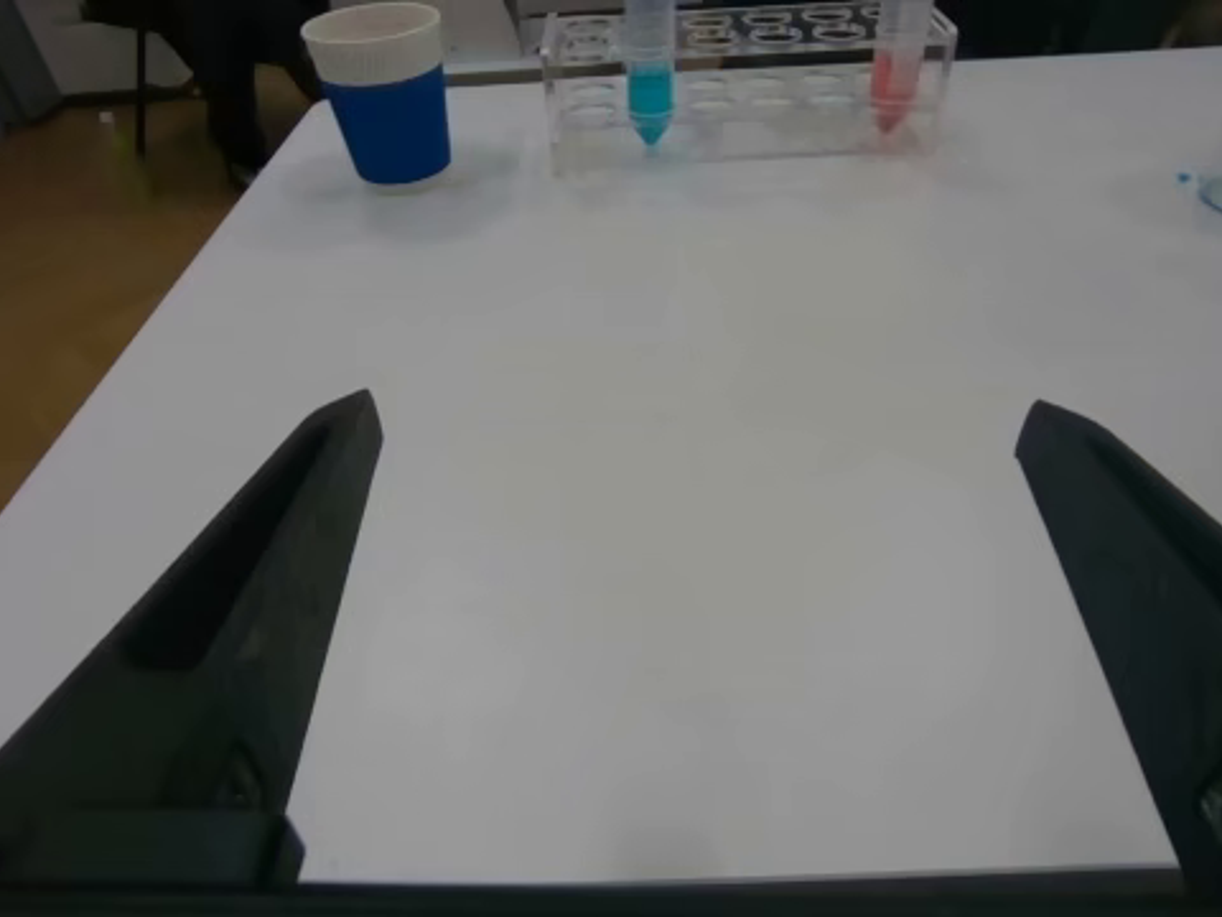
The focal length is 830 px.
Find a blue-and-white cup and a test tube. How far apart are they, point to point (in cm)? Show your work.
Blue-and-white cup: at (362, 72), depth ≈ 44.6 cm
Test tube: at (905, 54), depth ≈ 47.6 cm
Offset in the image plane ≈ 30.7 cm
Depth offset = 47.6 - 44.6 = 3.0 cm
Total distance = √(offset in the image plane² + depth offset²) = √(30.7² + 3.0²) = 30.8 cm
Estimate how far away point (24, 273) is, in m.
1.929
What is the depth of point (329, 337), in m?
0.393
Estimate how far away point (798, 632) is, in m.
0.259
